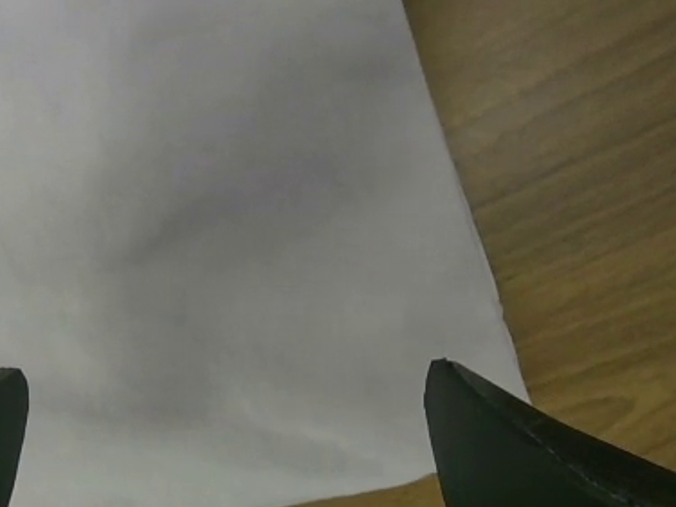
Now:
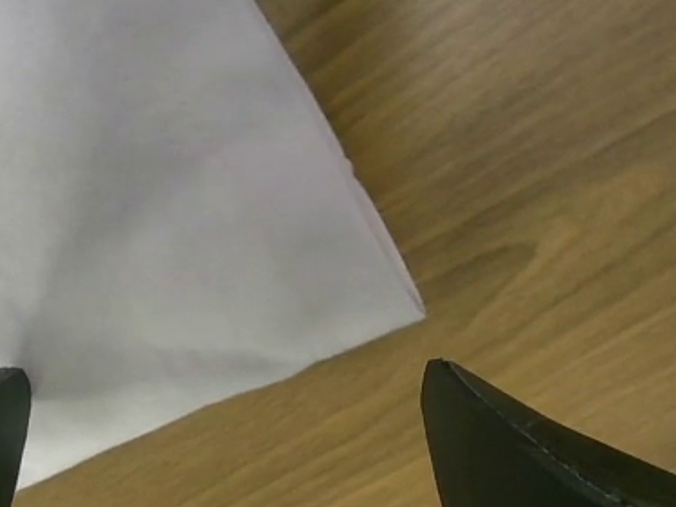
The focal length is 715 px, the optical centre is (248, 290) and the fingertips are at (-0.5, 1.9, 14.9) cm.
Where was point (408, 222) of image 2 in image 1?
[535, 364]
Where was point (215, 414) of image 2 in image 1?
[337, 501]
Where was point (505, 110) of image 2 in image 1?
[628, 289]
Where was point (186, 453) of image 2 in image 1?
out of view
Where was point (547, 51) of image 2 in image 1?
[669, 250]
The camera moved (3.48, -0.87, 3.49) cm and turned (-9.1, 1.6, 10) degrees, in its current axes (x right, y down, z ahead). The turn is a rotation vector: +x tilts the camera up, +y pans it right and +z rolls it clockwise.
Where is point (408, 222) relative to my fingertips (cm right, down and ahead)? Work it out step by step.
Match in image 1: (535, 364)
Lens distortion: small
Without the rotation = (535, 364) rotated by (9.1, -1.6, -10) degrees = (511, 202)
Parallax in x = 511 - 408 = 103 px
Pixels from centre = 511 - 248 = 263 px
Depth = (focal length * move right - pixels from centre * move ahead) / parallax = (715 * 3.48 - 263 * 3.49) / 103 = (2488.2 - 917.87) / 103 = 1570.33 / 103 = 15.2 cm
Right of the camera = (x - centre x) * depth / focal length = (408 - 248) * 15.2 / 715 = 3.4 cm
Down from the camera = (y - centre y) * depth / focal length = (222 - 290) * 15.2 / 715 = -1.4 cm
Offset = (right, down, depth) - fingertips = (3.4, -1.4, 15.2) - (-0.5, 1.9, 14.9) = (3.9, -3.3, 0.3) cm
Would the fingertips close on that exact spot? no
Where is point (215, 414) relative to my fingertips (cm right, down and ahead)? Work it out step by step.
Match in image 1: (337, 501)
Lens distortion: small
Without the rotation = (337, 501) rotated by (9.1, -1.6, -10) degrees = (339, 366)
Parallax in x = 339 - 215 = 124 px
Pixels from centre = 339 - 248 = 91 px
Depth = (focal length * move right - pixels from centre * move ahead) / parallax = (715 * 3.48 - 91 * 3.49) / 124 = (2488.2 - 317.59) / 124 = 2170.61 / 124 = 17.5 cm
Right of the camera = (x - centre x) * depth / focal length = (215 - 248) * 17.5 / 715 = -0.8 cm
Down from the camera = (y - centre y) * depth / focal length = (414 - 290) * 17.5 / 715 = 3.0 cm
Offset = (right, down, depth) - fingertips = (-0.8, 3.0, 17.5) - (-0.5, 1.9, 14.9) = (-0.3, 1.1, 2.6) cm
Would the fingertips close on that exact spot? no
